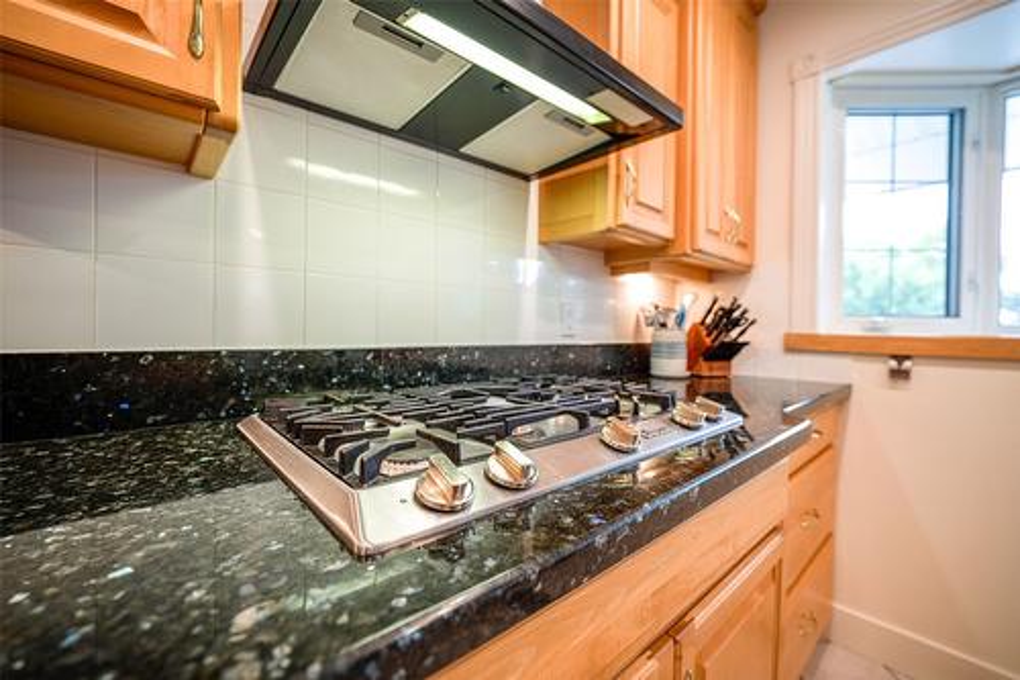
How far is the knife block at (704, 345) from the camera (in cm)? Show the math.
Edge pixels: (699, 321), (699, 377)
True span ≈ 20.6 cm
Span in the image = 377 − 321 = 56 px
Focal length ≈ 450 px
Depth = focal length × true span ÷ span in the image = 450 × 20.6 ÷ 56 = 165.5 cm
